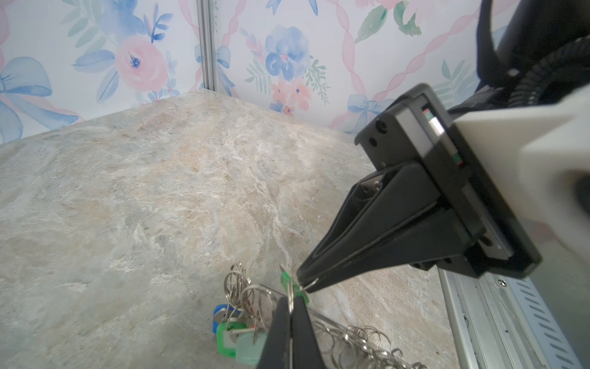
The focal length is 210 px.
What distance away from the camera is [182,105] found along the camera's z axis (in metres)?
0.577

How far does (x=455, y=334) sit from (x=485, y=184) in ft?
0.769

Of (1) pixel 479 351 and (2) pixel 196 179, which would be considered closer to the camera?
(1) pixel 479 351

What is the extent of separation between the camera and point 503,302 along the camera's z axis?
27.0 cm

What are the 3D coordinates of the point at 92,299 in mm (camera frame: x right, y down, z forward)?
(-190, 99, 198)

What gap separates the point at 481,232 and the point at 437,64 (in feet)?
1.992

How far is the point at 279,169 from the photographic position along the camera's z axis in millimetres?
419

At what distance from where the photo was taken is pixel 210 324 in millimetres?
198

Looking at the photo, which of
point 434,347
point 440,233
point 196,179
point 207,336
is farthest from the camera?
point 196,179

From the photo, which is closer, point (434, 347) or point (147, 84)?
point (434, 347)

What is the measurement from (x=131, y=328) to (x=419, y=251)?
0.241 metres

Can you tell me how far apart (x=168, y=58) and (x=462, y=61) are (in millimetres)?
789

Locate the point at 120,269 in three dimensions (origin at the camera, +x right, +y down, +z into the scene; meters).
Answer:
(-0.183, 0.081, 0.224)

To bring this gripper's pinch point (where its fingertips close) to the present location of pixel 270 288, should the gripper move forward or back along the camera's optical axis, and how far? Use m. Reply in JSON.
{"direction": "forward", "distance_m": 0.135}

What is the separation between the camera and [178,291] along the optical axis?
217 millimetres

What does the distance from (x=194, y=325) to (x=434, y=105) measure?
0.807 ft

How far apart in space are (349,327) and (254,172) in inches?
10.83

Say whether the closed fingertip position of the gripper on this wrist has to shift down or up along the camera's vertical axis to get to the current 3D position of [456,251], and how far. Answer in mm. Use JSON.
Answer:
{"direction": "up", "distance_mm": 24}

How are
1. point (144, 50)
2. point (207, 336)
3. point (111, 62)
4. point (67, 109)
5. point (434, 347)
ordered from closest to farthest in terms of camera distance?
point (207, 336), point (434, 347), point (67, 109), point (111, 62), point (144, 50)

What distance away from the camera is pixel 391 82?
0.579 meters

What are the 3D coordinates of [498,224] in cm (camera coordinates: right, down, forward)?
(10.3, 1.6, 10.2)

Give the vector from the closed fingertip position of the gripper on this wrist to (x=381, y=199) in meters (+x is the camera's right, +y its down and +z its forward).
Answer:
(0.045, -0.046, 0.006)

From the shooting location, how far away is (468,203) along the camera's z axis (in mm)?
96

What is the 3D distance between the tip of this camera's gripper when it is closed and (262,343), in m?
0.073

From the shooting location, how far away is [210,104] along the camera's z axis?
2.031ft

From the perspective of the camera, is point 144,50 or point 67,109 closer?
point 67,109

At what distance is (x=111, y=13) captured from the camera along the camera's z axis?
45.0 centimetres
